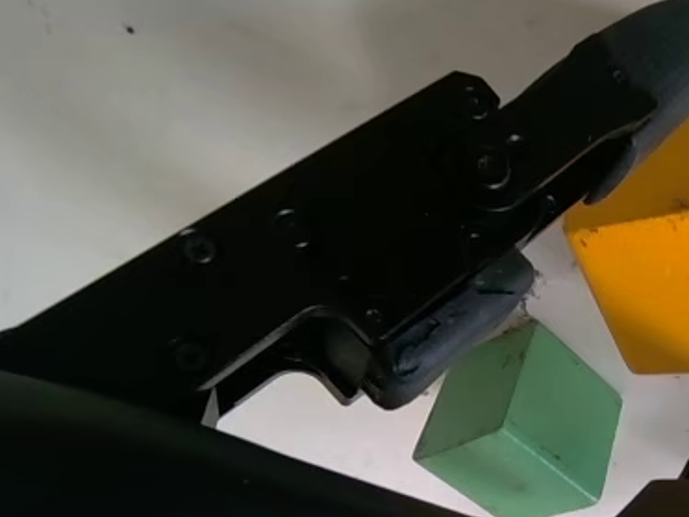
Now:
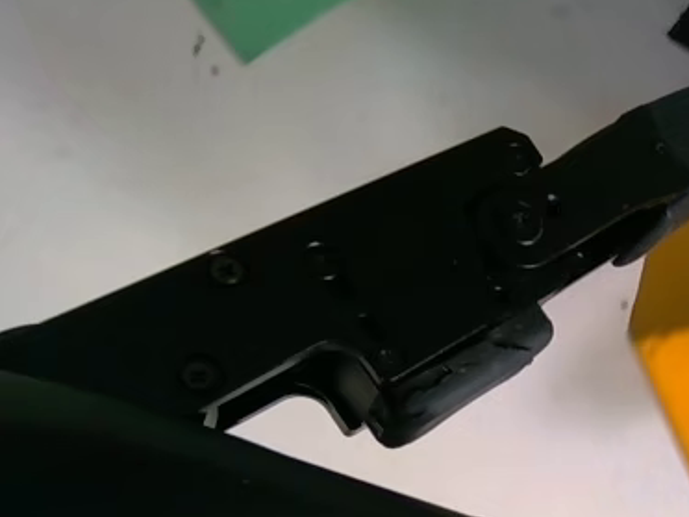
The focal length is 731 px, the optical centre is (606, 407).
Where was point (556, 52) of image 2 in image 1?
[677, 449]
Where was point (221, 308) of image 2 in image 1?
on the gripper
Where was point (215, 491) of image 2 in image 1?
on the gripper
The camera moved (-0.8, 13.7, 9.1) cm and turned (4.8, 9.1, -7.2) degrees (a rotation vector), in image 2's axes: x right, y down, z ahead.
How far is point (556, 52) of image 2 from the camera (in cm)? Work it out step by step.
Same point in image 1: (677, 449)
Lens distortion: small
Without the rotation = (677, 449) rotated by (-4.8, -9.1, 7.2) degrees = (551, 512)
Parallax in y = 512 - 52 = 460 px
Pixels from centre = 512 - 407 = 105 px
Depth = (focal length * move down - pixels from centre * move ahead) / parallax = (731 * 13.7 - 105 * 9.1) / 460 = (10014.7 - 955.5) / 460 = 9059.2 / 460 = 19.7 cm
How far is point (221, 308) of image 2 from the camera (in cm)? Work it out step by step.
Same point in image 1: it moves with the camera, so can't triangulate
Depth by eye ≈ 7.3 cm
